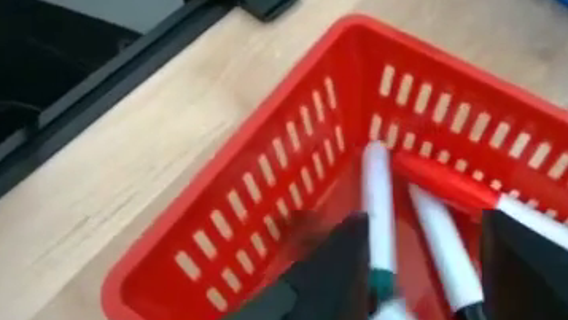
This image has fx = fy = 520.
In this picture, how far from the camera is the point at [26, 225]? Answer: about 7.8in
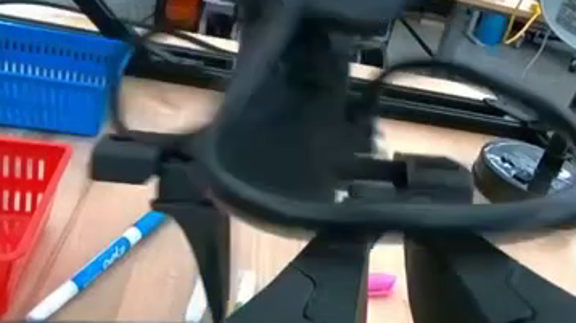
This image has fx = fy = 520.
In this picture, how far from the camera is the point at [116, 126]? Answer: about 18.8in
